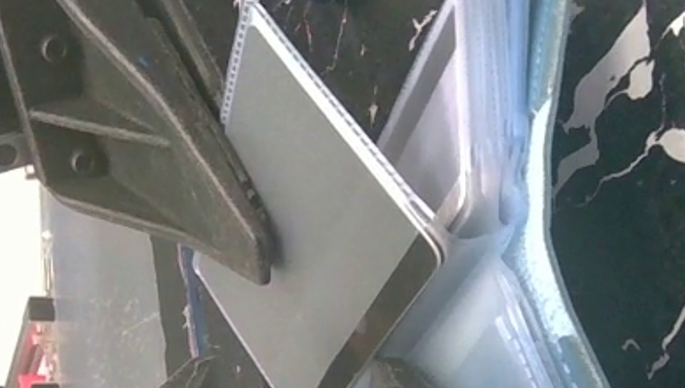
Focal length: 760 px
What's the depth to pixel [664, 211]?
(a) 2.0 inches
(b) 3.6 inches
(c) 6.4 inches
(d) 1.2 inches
c
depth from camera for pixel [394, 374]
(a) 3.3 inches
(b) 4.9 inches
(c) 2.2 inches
b
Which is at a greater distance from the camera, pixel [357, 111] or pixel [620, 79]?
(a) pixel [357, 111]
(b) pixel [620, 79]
a
